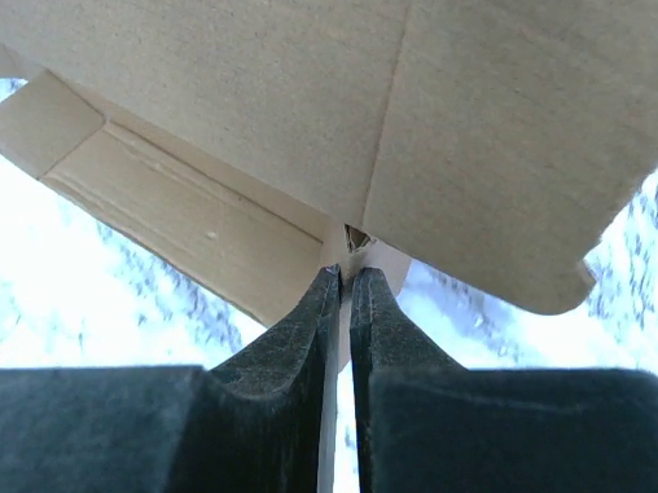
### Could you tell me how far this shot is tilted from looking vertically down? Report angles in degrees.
roughly 11°

